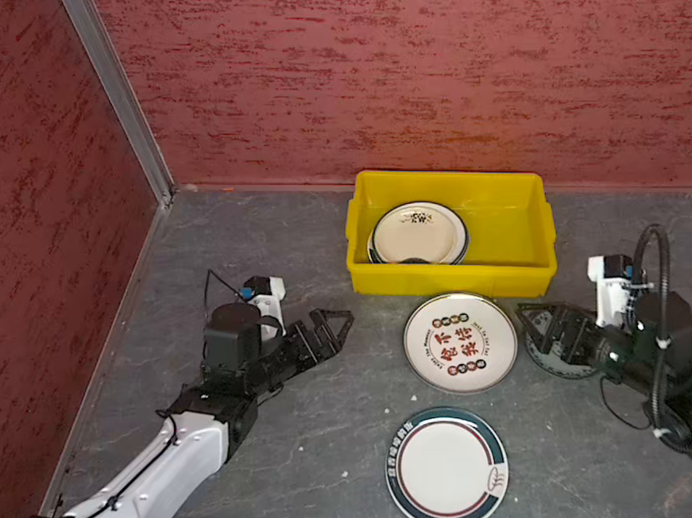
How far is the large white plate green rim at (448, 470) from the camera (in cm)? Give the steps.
Actual size ≈ 17.9 cm
Edge pixels: (403, 425), (492, 514)
Size in pixels = sqrt((492 - 403)^2 + (514 - 425)^2) = 126 px
Focal length ≈ 580 px
Distance from the camera = focal length * actual size / size in pixels = 580 * 17.9 / 126 = 82.4 cm
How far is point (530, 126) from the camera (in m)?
1.15
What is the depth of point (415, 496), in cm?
83.2
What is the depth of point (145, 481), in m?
0.50
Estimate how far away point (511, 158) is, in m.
1.23
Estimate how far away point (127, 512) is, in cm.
46.1
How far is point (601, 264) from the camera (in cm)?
73.4
